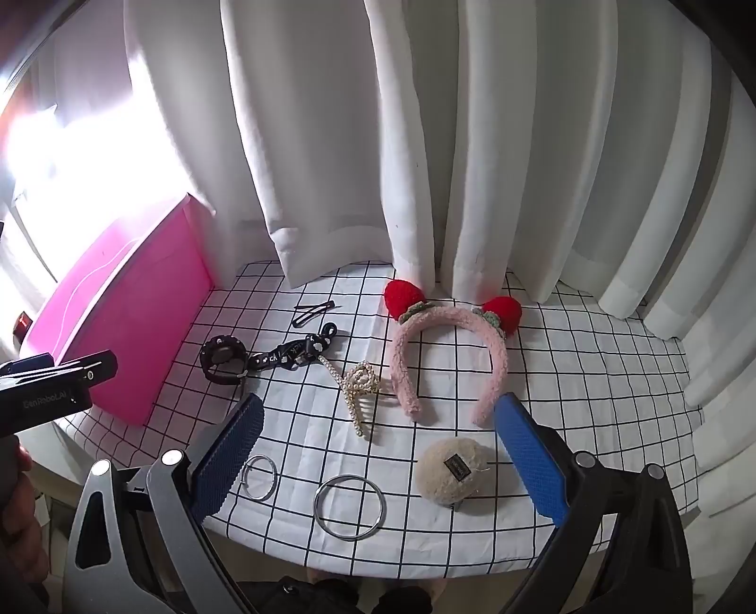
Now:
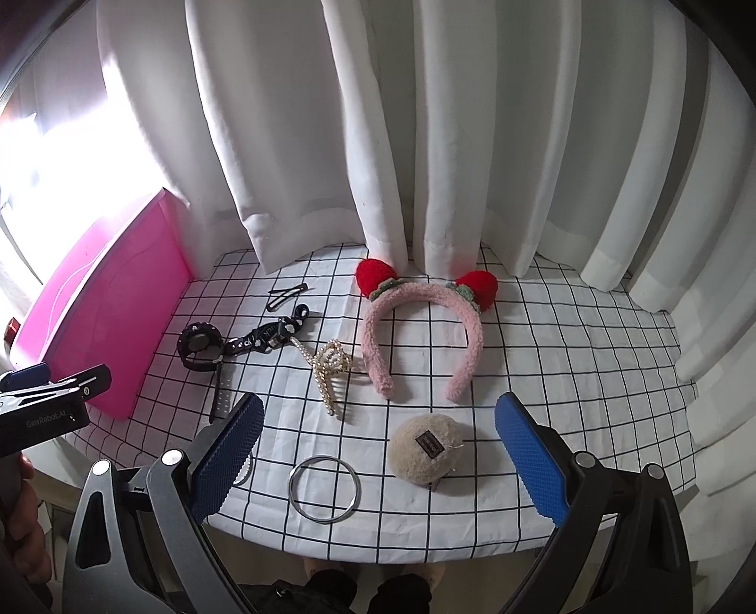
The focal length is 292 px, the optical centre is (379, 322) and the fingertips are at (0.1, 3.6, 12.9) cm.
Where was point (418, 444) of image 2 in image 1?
[446, 467]
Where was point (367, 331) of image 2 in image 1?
[396, 354]
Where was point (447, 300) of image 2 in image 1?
[473, 324]
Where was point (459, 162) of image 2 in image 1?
[497, 187]
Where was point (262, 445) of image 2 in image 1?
[287, 462]
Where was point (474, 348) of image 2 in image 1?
[499, 374]
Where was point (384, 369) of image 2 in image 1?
[413, 392]
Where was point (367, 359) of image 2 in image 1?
[396, 381]
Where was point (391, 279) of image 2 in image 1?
[421, 303]
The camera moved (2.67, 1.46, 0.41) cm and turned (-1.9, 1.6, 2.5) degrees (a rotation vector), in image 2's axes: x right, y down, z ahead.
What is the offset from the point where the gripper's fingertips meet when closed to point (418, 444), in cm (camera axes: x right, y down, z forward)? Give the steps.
Same point in image 1: (446, 467)
Lens distortion: too large to triangulate
Depth ≈ 24.4 cm
Right of the camera ≈ 3.5 cm
Down from the camera ≈ 11.0 cm
Offset = (right, down, depth) - fingertips = (3.5, 11.0, 24.4) - (0.1, 3.6, 12.9) = (3.4, 7.4, 11.5) cm
Between the fingers? no
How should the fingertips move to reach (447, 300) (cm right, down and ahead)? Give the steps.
Same point in image 1: (473, 324)
Lens distortion: too large to triangulate
Depth ≈ 36.6 cm
Right of the camera ≈ 8.8 cm
Down from the camera ≈ -2.8 cm
Offset = (right, down, depth) - fingertips = (8.8, -2.8, 36.6) - (0.1, 3.6, 12.9) = (8.7, -6.4, 23.7) cm
Between the fingers? no
